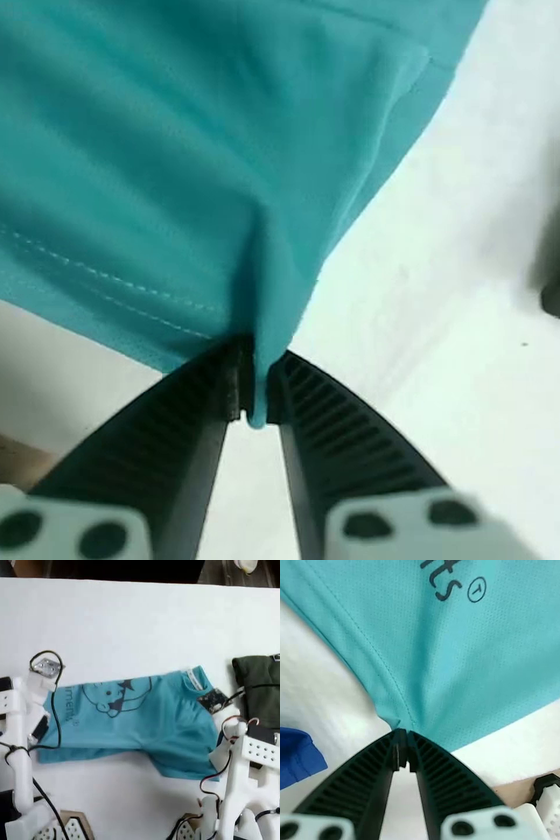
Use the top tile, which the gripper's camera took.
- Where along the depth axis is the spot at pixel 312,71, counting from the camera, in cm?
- 12 cm
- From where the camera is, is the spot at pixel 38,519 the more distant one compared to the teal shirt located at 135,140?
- No
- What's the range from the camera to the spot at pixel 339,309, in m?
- 0.14 m
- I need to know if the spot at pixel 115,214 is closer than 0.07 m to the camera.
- No
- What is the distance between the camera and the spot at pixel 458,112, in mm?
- 125 mm
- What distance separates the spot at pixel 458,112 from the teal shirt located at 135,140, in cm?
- 8 cm
